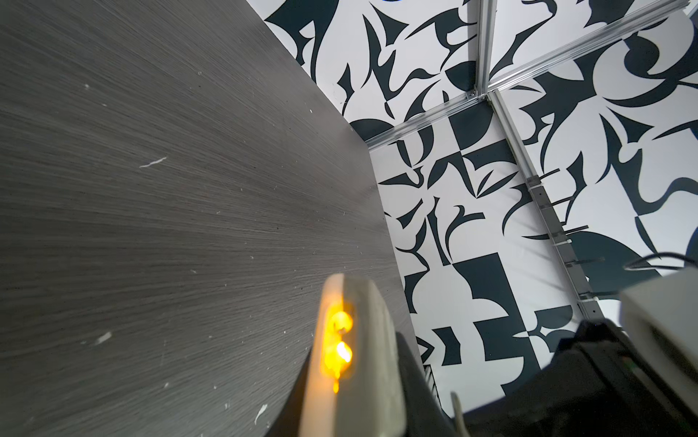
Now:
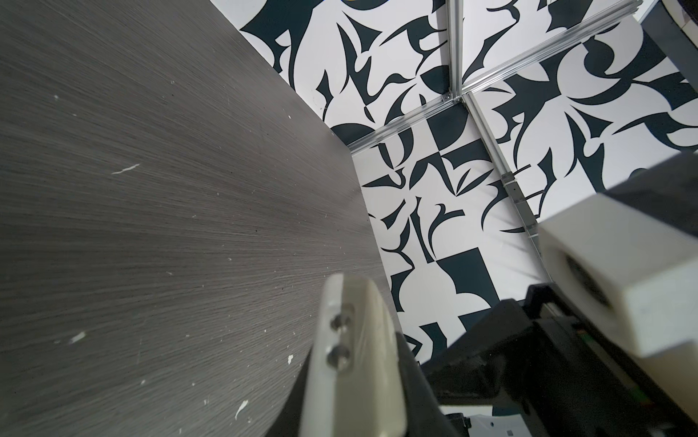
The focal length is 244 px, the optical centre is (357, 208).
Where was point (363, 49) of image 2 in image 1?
[388, 42]
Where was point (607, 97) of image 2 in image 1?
[649, 98]
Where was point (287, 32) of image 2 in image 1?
[311, 23]
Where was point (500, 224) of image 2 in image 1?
[522, 230]
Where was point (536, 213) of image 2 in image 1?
[562, 220]
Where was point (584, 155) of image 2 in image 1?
[618, 161]
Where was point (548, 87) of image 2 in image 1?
[583, 86]
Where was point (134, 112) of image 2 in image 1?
[162, 103]
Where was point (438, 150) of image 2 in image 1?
[460, 149]
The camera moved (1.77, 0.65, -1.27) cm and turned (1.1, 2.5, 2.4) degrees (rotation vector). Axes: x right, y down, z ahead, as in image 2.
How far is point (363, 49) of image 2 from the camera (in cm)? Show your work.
In image 1: (388, 42)
Lens distortion: small, but non-square pixels can throw off triangulation
Depth ≈ 60.8 cm
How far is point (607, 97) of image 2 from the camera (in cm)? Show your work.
In image 1: (649, 98)
Lens distortion: small
Corrected for the turn = (649, 98) rotated by (-1.1, -2.5, -2.4) degrees = (618, 98)
Shift in x = 618 - 607 = 11 px
Pixels from centre = 618 - 357 = 261 px
Depth = (focal length × move right - pixels from centre × move ahead) / shift = (244 × 1.77 - 261 × (-1.27)) / 11 = (431.88 - (-331.47)) / 11 = 763.35 / 11 = 69.4 cm
